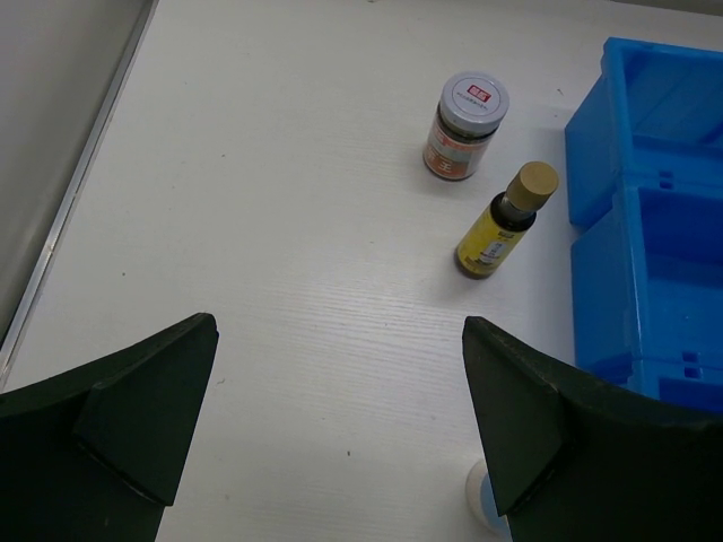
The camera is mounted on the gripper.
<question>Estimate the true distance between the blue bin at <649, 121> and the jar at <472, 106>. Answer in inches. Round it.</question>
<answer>9 in</answer>
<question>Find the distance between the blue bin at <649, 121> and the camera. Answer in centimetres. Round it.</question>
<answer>48 cm</answer>
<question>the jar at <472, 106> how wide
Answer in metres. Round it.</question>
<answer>0.06 m</answer>
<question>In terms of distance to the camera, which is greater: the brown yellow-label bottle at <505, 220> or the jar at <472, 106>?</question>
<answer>the jar</answer>
